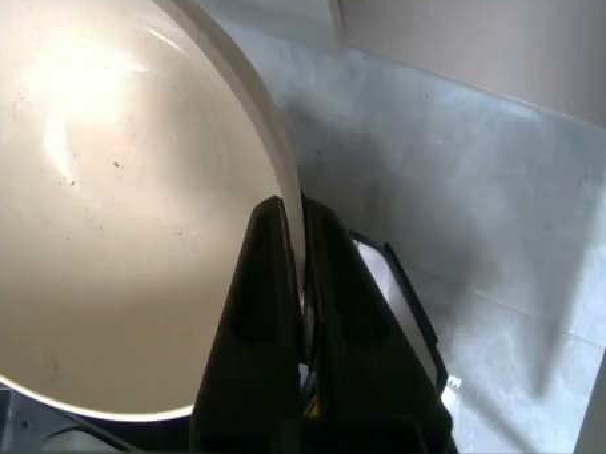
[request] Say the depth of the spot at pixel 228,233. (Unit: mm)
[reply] Approx. 174 mm.
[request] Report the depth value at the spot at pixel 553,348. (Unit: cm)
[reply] Approx. 66.0 cm.
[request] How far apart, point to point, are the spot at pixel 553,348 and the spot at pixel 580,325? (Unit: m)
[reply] Approx. 0.048 m.
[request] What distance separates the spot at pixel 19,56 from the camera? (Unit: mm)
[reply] Approx. 157 mm.
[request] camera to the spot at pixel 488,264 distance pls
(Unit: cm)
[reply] Approx. 66.4 cm.
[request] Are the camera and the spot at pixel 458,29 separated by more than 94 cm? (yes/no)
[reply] No.
